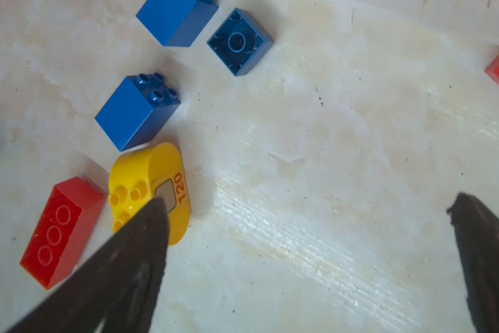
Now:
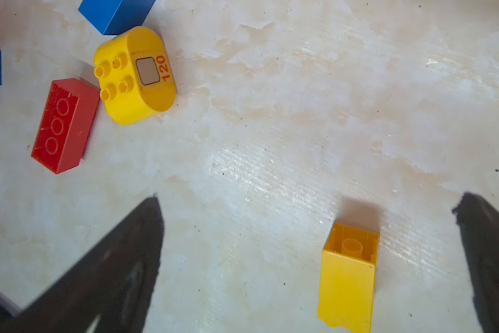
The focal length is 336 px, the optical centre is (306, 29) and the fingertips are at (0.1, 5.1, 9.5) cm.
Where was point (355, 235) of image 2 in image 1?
out of view
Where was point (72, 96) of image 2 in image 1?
[76, 206]
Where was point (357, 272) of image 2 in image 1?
out of view
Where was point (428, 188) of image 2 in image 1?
out of view
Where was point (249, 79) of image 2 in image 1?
[272, 214]
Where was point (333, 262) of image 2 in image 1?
out of view
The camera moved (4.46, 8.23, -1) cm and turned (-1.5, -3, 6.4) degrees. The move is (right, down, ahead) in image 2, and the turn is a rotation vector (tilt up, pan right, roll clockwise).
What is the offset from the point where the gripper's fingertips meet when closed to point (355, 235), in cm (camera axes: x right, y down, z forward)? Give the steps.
Same point in image 1: out of view, so can't triangulate
Depth by eye ≈ 21.8 cm
Right of the camera ≈ 3.2 cm
Down from the camera ≈ 12.5 cm
Offset = (right, down, depth) - fingertips = (3.2, 12.5, 21.8) - (0.1, 5.1, 9.5) = (3.1, 7.4, 12.3) cm
Between the fingers? no
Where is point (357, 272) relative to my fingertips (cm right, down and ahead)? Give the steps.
Same point in image 1: out of view, so can't triangulate
Depth by eye ≈ 19.4 cm
Right of the camera ≈ 2.9 cm
Down from the camera ≈ 13.1 cm
Offset = (right, down, depth) - fingertips = (2.9, 13.1, 19.4) - (0.1, 5.1, 9.5) = (2.8, 8.0, 9.9) cm
Between the fingers? no
